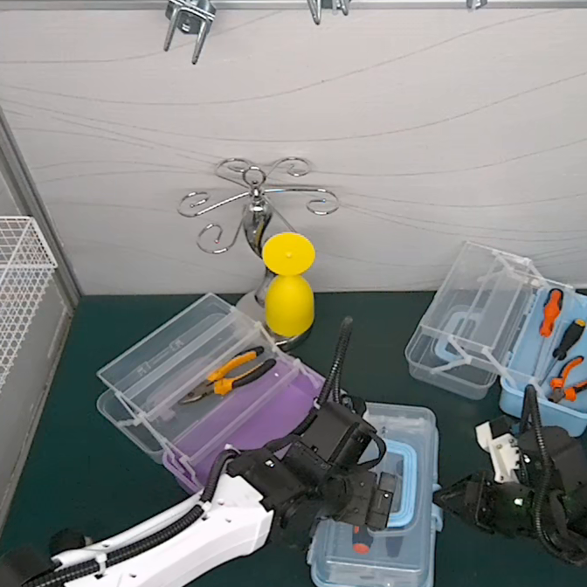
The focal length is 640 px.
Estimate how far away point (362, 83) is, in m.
0.938
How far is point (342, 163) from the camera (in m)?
1.041
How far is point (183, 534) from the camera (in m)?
0.510
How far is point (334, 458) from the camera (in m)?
0.650
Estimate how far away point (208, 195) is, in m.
0.974
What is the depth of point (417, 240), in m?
1.162
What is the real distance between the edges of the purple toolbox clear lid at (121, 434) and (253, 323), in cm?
26.5
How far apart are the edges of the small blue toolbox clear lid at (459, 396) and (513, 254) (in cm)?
29.5
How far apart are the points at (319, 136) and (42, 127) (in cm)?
42.4
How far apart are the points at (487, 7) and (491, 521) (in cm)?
64.1
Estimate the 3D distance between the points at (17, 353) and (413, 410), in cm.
52.5
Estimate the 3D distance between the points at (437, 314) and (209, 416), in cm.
46.2
